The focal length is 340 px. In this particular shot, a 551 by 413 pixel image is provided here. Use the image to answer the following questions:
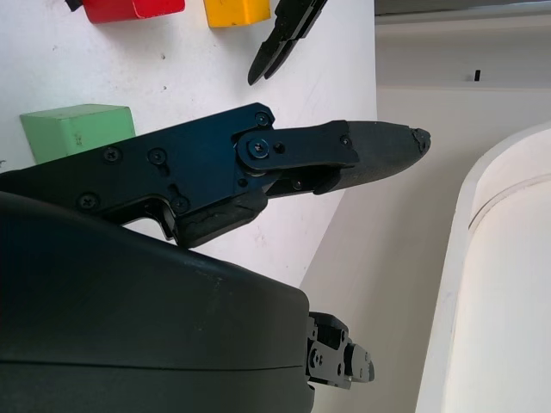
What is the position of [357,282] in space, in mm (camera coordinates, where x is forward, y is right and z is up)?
(999, 221, -222)

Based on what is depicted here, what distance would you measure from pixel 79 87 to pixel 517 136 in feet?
3.812

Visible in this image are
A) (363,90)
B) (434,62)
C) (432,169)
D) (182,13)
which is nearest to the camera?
(182,13)

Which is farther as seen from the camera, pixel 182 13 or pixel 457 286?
pixel 457 286

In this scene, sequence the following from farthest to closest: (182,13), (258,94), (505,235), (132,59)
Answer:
1. (505,235)
2. (258,94)
3. (182,13)
4. (132,59)

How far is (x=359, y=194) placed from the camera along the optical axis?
1.285 metres

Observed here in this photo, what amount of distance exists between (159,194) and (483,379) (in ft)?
2.846

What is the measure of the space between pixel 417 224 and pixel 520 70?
1232 mm

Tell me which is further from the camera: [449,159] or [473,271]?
[449,159]

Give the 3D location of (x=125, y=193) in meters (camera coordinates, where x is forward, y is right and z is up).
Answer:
(0.074, -0.035, 0.003)

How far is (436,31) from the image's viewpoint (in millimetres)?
2371

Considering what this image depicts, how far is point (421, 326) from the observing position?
2.828 feet

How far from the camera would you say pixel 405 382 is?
77.4 centimetres

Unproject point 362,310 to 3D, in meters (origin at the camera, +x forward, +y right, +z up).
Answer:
(0.930, 0.218, -0.283)

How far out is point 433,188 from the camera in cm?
123.1

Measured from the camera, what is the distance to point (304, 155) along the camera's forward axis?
0.094 m

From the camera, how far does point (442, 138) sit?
1440 mm

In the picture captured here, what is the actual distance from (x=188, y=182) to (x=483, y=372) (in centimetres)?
86.9

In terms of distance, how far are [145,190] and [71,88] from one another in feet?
0.704

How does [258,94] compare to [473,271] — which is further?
[473,271]

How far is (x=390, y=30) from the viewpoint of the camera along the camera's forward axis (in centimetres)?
254.9

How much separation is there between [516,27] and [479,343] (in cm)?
219.2

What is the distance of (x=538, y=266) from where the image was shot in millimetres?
876
